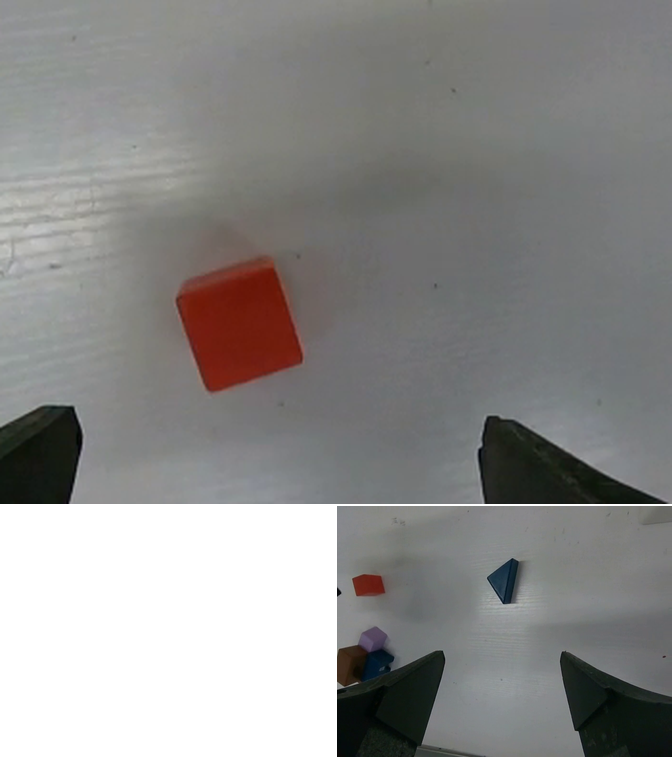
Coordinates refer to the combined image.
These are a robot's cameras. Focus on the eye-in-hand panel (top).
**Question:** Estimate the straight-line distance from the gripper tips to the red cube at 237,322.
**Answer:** 69 millimeters.

